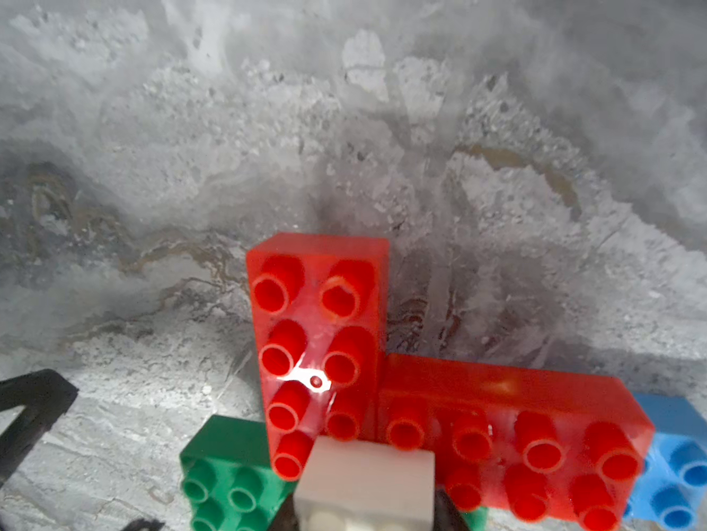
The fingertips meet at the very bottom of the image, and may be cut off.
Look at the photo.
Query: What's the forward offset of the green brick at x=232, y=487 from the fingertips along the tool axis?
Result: 0.9 cm.
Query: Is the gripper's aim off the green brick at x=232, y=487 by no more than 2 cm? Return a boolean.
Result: false
